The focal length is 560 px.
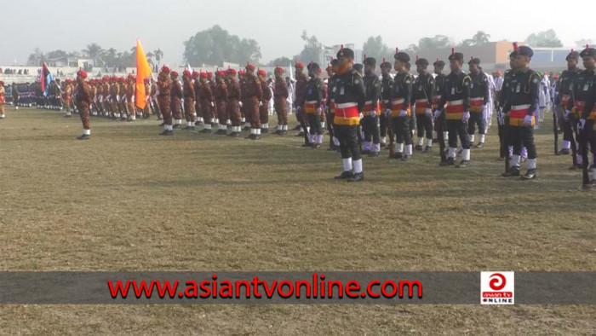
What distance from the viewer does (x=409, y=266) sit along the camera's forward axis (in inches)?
203

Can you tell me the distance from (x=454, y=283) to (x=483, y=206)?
3.12 meters

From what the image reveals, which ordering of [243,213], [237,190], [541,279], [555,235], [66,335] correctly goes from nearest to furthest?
[66,335]
[541,279]
[555,235]
[243,213]
[237,190]

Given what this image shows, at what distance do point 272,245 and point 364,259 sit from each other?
107 cm

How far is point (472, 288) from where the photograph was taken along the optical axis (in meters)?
4.61

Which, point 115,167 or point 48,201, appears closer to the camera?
point 48,201

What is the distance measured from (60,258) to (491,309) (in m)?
4.07

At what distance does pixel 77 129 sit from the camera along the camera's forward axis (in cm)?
2311

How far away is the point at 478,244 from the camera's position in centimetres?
582

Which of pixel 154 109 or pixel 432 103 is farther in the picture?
pixel 154 109

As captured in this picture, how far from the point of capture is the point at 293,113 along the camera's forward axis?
32406 millimetres

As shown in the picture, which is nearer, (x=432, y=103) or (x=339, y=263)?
(x=339, y=263)

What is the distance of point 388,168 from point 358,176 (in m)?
1.64

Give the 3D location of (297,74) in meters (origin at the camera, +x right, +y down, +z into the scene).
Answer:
(-0.01, -2.91, 17.47)

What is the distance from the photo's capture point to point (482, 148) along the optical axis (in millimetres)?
14234

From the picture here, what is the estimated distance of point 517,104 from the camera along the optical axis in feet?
31.8

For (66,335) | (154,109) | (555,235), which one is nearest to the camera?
(66,335)

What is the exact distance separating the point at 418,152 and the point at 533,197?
566 cm

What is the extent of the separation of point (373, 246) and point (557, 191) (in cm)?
423

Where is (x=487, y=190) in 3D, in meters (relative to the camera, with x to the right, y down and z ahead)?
(2.94, 0.35, 8.69)

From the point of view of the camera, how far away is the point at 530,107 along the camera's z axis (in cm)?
954

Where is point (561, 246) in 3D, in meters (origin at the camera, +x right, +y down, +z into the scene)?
(2.68, 0.80, 5.68)

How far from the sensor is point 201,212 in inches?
296
